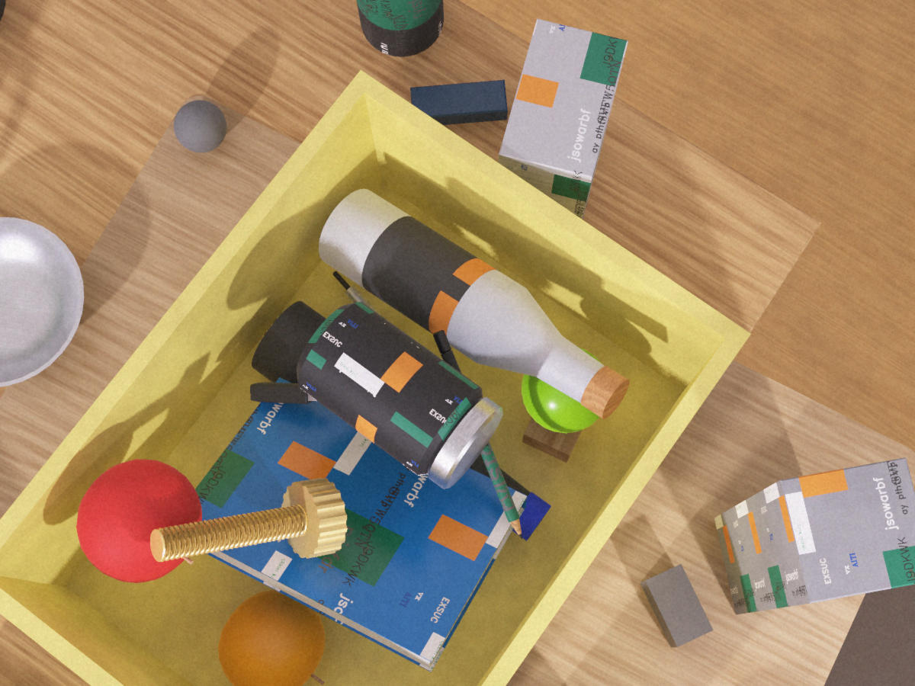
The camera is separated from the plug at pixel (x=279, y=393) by 0.888 m.
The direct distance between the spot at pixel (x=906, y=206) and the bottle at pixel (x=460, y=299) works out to 1.304 m.
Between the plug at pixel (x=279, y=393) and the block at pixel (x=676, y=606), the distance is 0.309 m.
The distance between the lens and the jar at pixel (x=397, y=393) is 0.791 m.
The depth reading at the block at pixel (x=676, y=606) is 0.903 m.
